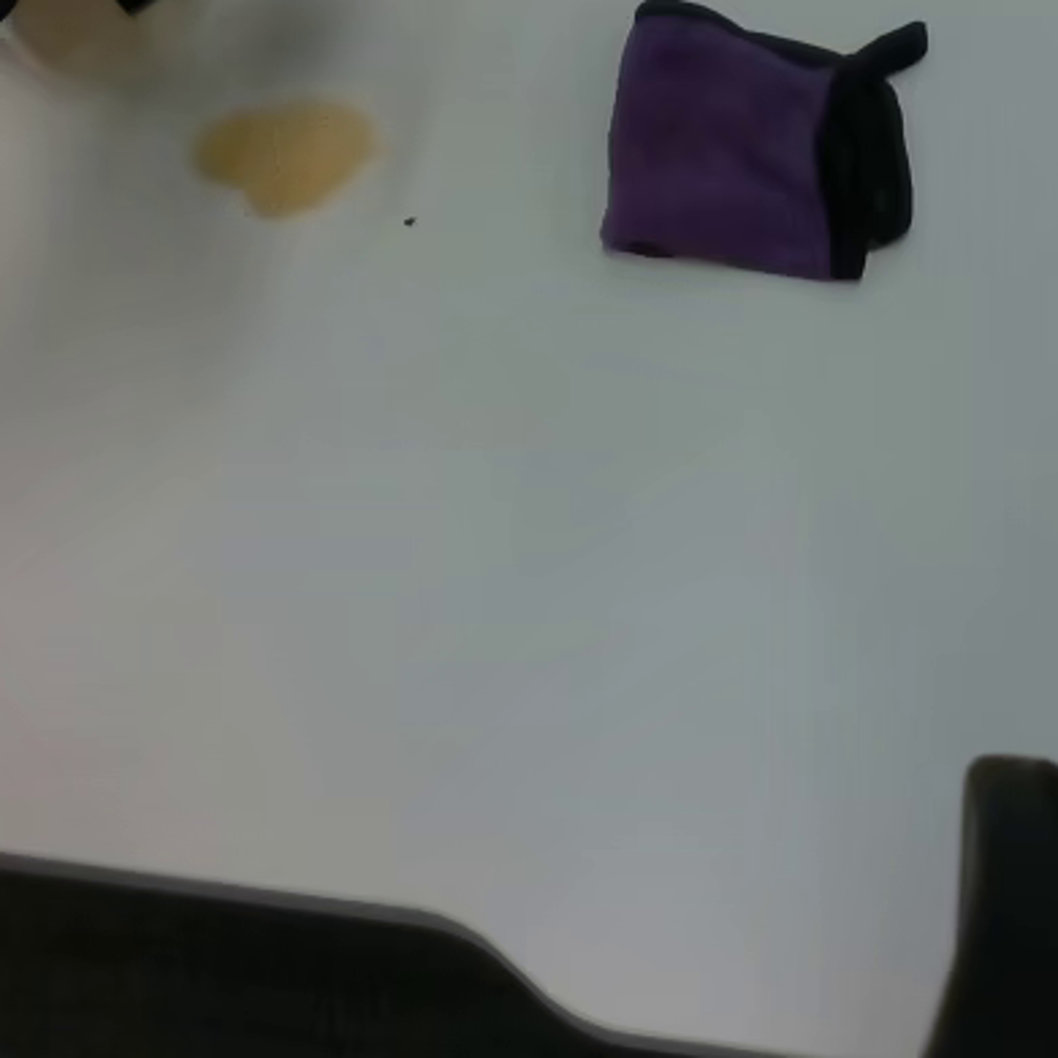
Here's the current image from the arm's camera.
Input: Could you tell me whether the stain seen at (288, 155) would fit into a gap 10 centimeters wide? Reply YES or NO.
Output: YES
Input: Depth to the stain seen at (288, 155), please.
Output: 24.2 inches
